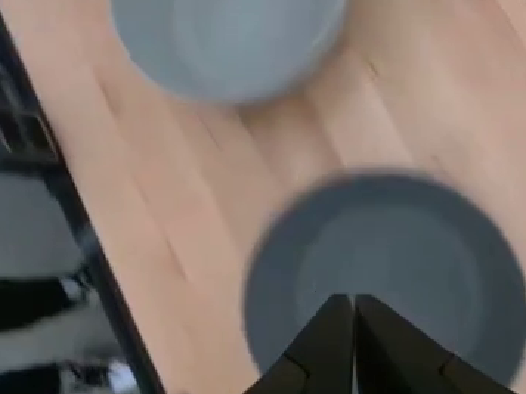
(1) How far must I push the gripper forward so the fingertips line up with the top bowl at (229, 25)? Reply in plain English.
Solution: The approach-axis offset between the TCP and the top bowl at (229, 25) is 27.7 cm.
(2) If the end effector should aim straight at the top bowl at (229, 25), what in-plane move is needed? Reply in plain English.
Solution: The alignment correction needed for the top bowl at (229, 25) in the gripper's own frame is 7.2 cm to the left and 7.3 cm up.
(3) In the approach direction, what's the distance between the fingertips and the dark grey bowl at (383, 235)? Reply in plain English.
Solution: The gripper's remaining advance to be level with the dark grey bowl at (383, 235) is 19.0 cm.
(4) so is the dark grey bowl at (383, 235) left of the tool tip or what
True or false?
Solution: false
